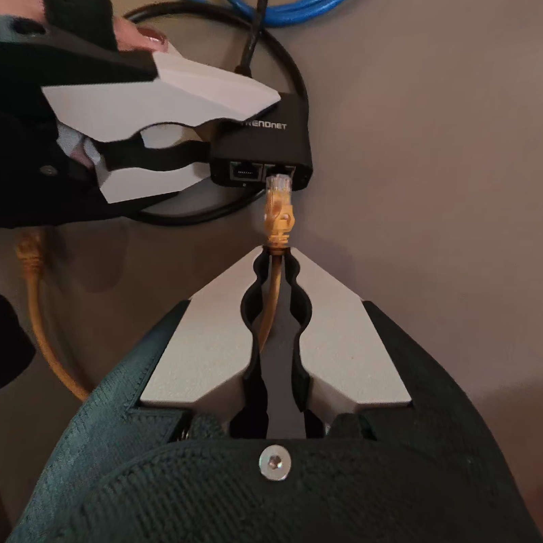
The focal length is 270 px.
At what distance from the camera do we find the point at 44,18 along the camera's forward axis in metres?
0.108

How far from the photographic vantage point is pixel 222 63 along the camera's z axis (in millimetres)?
190

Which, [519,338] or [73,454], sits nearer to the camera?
[73,454]

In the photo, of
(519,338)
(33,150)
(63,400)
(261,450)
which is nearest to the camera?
(261,450)

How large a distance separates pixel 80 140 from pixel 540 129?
0.259 meters

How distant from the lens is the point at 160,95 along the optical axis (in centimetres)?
11.5

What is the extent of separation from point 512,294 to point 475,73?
13.9 cm

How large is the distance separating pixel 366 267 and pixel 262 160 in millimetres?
83

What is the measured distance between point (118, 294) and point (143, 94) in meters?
0.114

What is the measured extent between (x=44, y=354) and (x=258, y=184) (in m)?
0.160

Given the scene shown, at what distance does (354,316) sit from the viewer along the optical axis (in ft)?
0.289

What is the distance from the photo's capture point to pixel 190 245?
17.3 centimetres

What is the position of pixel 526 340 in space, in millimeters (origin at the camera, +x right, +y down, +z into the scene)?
(138, 37, 144)

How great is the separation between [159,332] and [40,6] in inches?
5.21

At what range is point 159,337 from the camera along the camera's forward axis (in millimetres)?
82

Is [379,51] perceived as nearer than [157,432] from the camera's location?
No

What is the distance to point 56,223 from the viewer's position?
0.154 meters

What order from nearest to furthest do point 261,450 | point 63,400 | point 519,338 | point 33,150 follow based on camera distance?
point 261,450
point 33,150
point 519,338
point 63,400

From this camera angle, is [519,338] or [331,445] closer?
[331,445]

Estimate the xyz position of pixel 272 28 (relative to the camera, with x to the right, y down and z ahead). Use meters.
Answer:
(0.001, -0.168, 0.190)

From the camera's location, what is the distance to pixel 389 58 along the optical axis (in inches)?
6.95

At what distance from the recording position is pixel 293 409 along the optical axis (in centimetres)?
15.2

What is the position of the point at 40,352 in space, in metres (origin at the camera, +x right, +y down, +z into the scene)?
(-0.141, 0.050, 0.171)
